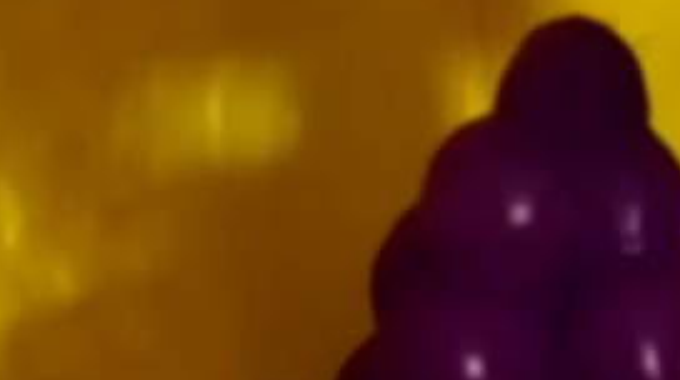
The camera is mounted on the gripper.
In terms of distance from the camera, does point (251,81) exceed point (33,366)? Write 1 for yes and 0 for no.

1

So how far away from us is the yellow basket at (161,126) in this picture in centimetres?

The camera sees the yellow basket at (161,126) at a depth of 20.7 centimeters.

Compute the depth of point (116,373) in camera coordinates. In centimetres, please.

Point (116,373) appears at a camera distance of 18.9 centimeters.

